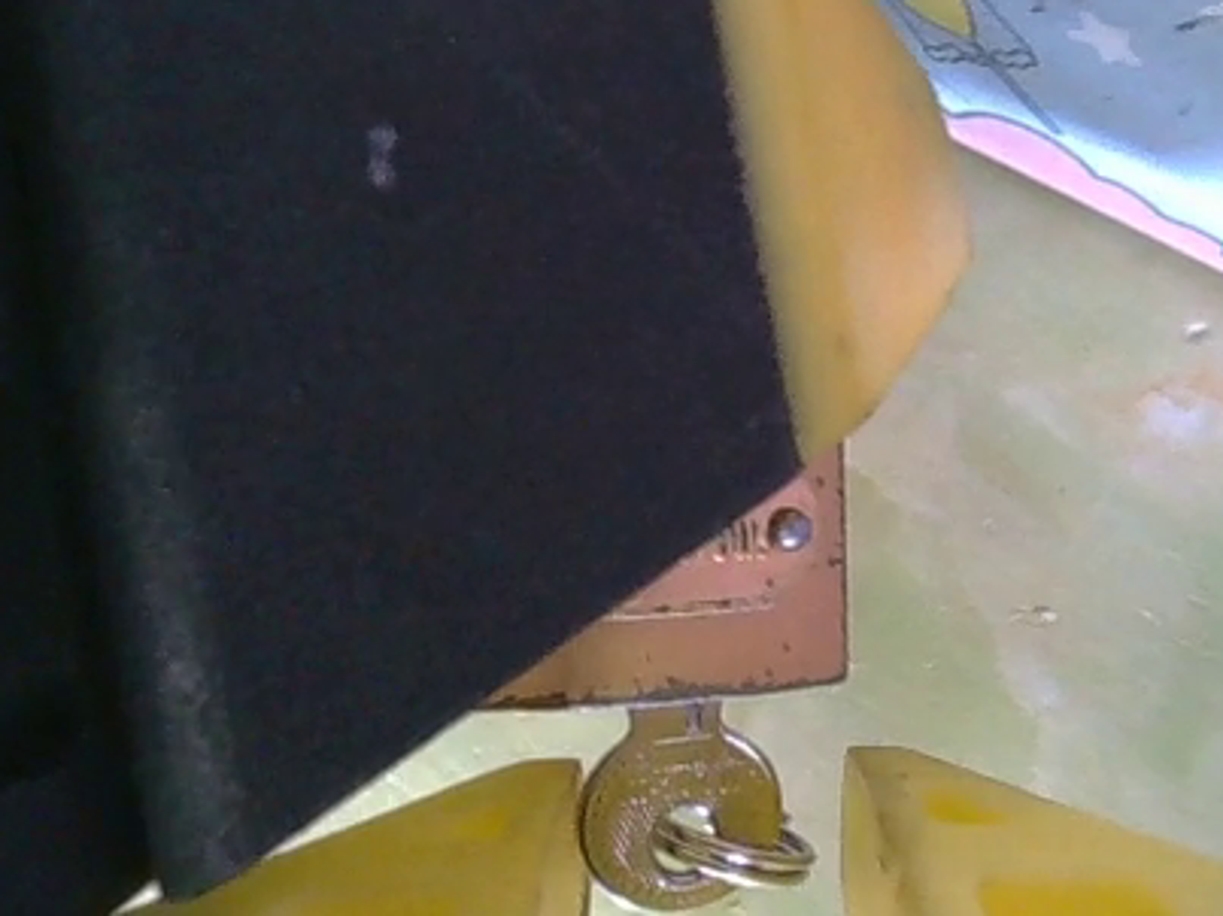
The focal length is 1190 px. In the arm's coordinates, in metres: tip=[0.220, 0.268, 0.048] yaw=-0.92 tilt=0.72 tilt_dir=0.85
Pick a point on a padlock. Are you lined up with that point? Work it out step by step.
Padlock: at (732, 589)
Going straight down, the gripper lands at: (716, 810)
Offset right in the image ≈ 0.004 m
Offset up in the image ≈ 0.016 m
Image right, in the arm's axes = (cos(yaw), sin(yaw)) = (cos(-0.92), sin(-0.92)) = (0.606, -0.796)
Image up, in the arm's axes = (-sin(yaw), cos(yaw)) = (0.796, 0.606)
Move = offset right * image right + offset up * image up = 0.004 * (0.606, -0.796) + 0.016 * (0.796, 0.606) = (0.015, 0.007) m
Target = tip + move = (0.220, 0.268) + (0.015, 0.007) = (0.235, 0.275) m
Distance to move = sqrt(0.015^2 + 0.007^2) = 0.017 m
Lined up (within 0.02 m)? 0.017 < 0.02, so yes
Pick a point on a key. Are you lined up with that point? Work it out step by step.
Key: at (675, 808)
Going straight down, the gripper lands at: (716, 810)
Offset right in the image ≈ -0.002 m
Offset up in the image ≈ 0.000 m
Image right, in the arm's axes = (cos(yaw), sin(yaw)) = (cos(-0.92), sin(-0.92)) = (0.606, -0.796)
Image up, in the arm's axes = (-sin(yaw), cos(yaw)) = (0.796, 0.606)
Move = offset right * image right + offset up * image up = -0.002 * (0.606, -0.796) + 0.000 * (0.796, 0.606) = (-0.001, 0.002) m
Target = tip + move = (0.220, 0.268) + (-0.001, 0.002) = (0.219, 0.270) m
Distance to move = sqrt((-0.001)^2 + 0.002^2) = 0.002 m
Lined up (within 0.02 m)? 0.002 < 0.02, so yes
